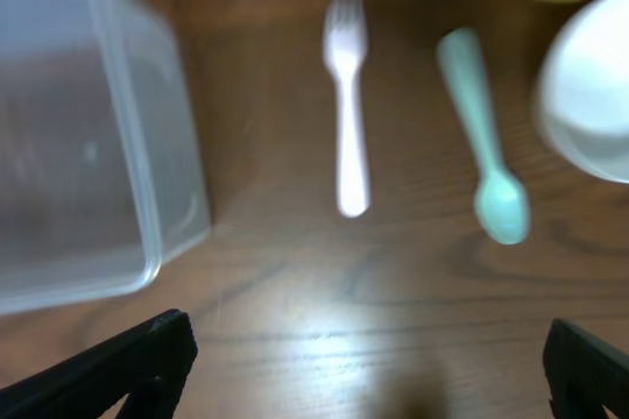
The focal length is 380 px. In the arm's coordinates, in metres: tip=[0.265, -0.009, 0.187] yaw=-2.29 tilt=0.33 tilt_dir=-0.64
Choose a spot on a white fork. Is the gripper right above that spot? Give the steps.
White fork: at (345, 36)
Going straight down, the gripper lands at: (371, 226)
Offset right in the image ≈ -0.020 m
Offset up in the image ≈ 0.140 m
Image right, in the arm's axes = (cos(yaw), sin(yaw)) = (cos(-2.29), sin(-2.29)) = (-0.659, -0.752)
Image up, in the arm's axes = (-sin(yaw), cos(yaw)) = (0.752, -0.659)
Move = offset right × image right + offset up × image up = -0.020 × (-0.659, -0.752) + 0.140 × (0.752, -0.659) = (0.118, -0.077) m
New position = tip + move = (0.265, -0.009) + (0.118, -0.077) = (0.383, -0.086) m
Length of the move = √(0.118² + (-0.077)²) = 0.141 m
Lined up (within 0.02 m)? 0.141 ≥ 0.02, so no
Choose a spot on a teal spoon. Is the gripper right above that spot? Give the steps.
Teal spoon: at (502, 211)
Going straight down, the gripper lands at: (371, 226)
Offset right in the image ≈ 0.097 m
Offset up in the image ≈ 0.015 m
Image right, in the arm's axes = (cos(yaw), sin(yaw)) = (cos(-2.29), sin(-2.29)) = (-0.659, -0.752)
Image up, in the arm's axes = (-sin(yaw), cos(yaw)) = (0.752, -0.659)
Move = offset right × image right + offset up × image up = 0.097 × (-0.659, -0.752) + 0.015 × (0.752, -0.659) = (-0.053, -0.083) m
New position = tip + move = (0.265, -0.009) + (-0.053, -0.083) = (0.212, -0.092) m
Length of the move = √((-0.053)² + (-0.083)²) = 0.098 m
Lined up (within 0.02 m)? 0.098 ≥ 0.02, so no
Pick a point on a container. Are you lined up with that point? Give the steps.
Container: at (101, 213)
Going straight down, the gripper lands at: (371, 226)
Offset right in the image ≈ -0.216 m
Offset up in the image ≈ 0.007 m
Image right, in the arm's axes = (cos(yaw), sin(yaw)) = (cos(-2.29), sin(-2.29)) = (-0.659, -0.752)
Image up, in the arm's axes = (-sin(yaw), cos(yaw)) = (0.752, -0.659)
Move = offset right × image right + offset up × image up = -0.216 × (-0.659, -0.752) + 0.007 × (0.752, -0.659) = (0.148, 0.158) m
New position = tip + move = (0.265, -0.009) + (0.148, 0.158) = (0.413, 0.149) m
Length of the move = √(0.148² + 0.158²) = 0.216 m
Lined up (within 0.02 m)? 0.216 ≥ 0.02, so no
